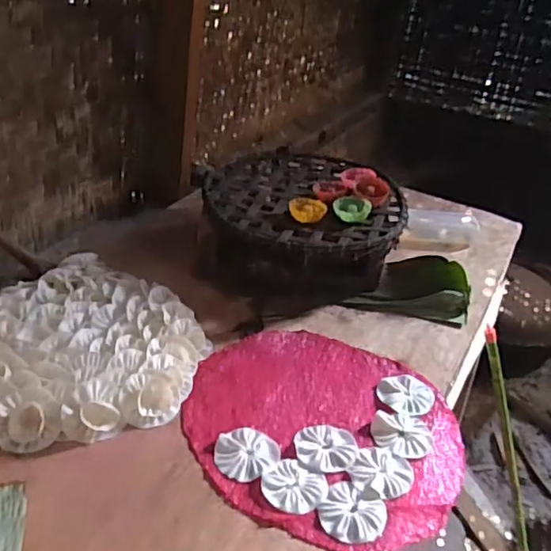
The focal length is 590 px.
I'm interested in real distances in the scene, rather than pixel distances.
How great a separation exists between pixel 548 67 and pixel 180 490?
2.137 metres

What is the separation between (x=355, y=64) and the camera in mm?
2324

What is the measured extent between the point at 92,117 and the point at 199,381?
660 millimetres

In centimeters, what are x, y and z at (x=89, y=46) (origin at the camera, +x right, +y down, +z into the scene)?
(-34.9, -43.0, 110.5)

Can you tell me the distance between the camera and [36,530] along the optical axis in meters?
0.595

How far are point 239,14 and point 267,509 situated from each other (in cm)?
121.9

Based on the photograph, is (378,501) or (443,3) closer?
(378,501)

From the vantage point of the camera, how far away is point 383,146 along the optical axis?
2.295 meters

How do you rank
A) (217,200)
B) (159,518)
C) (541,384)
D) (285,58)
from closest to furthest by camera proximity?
(159,518)
(217,200)
(285,58)
(541,384)

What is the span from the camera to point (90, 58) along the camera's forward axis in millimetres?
1118

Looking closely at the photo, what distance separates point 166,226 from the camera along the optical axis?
1177 mm

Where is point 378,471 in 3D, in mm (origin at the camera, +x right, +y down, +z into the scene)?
(121, 231, 695)

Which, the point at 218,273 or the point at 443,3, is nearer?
the point at 218,273

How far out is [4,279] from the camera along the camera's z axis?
3.635 ft

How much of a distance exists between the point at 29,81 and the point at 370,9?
1777 millimetres

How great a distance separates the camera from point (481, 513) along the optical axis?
1.794m

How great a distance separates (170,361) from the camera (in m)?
0.786

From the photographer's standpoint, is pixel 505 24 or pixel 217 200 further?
pixel 505 24

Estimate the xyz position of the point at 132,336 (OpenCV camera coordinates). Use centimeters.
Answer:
(-19.7, 8.5, 81.3)

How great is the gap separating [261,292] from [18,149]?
1.680 feet

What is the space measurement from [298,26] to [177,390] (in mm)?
1337

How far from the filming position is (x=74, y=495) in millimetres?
633

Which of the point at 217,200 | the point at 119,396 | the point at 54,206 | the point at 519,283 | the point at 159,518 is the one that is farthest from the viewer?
the point at 519,283
